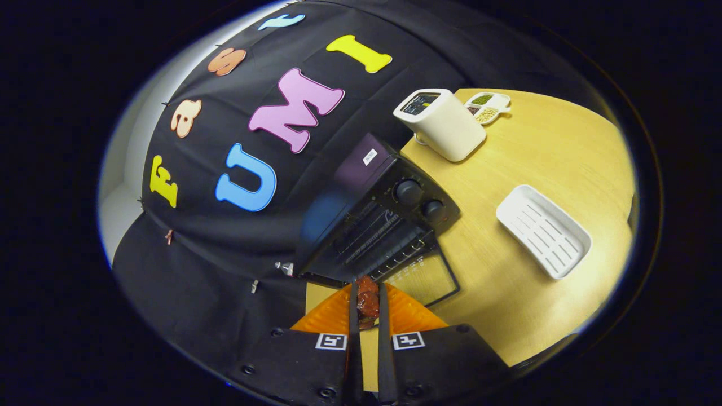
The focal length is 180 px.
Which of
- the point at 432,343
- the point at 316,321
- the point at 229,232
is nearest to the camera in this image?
the point at 432,343

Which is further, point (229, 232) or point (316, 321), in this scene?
point (229, 232)

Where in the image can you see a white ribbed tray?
(543,230)

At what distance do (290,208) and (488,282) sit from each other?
81.8cm

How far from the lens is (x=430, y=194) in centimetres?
24.8

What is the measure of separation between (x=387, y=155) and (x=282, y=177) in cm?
64.2

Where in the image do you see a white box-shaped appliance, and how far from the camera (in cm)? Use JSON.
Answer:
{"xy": [440, 123], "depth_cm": 29.1}

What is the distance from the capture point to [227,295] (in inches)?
28.05

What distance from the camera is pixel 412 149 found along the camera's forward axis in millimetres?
571

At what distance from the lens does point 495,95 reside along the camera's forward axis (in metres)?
0.31

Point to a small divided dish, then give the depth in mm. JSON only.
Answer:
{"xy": [487, 106], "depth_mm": 335}

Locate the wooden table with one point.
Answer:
[541,164]

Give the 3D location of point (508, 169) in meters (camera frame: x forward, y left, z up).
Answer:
(0.260, -0.263, 0.087)

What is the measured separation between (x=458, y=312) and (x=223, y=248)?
1.16 m

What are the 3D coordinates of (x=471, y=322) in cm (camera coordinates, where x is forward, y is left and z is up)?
(19.2, -15.8, -19.3)

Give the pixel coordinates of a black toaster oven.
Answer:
(377, 210)

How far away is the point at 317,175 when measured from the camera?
2.492ft

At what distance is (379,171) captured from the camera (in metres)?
0.24

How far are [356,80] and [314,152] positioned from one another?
0.39m

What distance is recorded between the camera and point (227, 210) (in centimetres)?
74.9

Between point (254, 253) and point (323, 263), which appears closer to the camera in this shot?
point (323, 263)

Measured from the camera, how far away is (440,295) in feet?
0.87
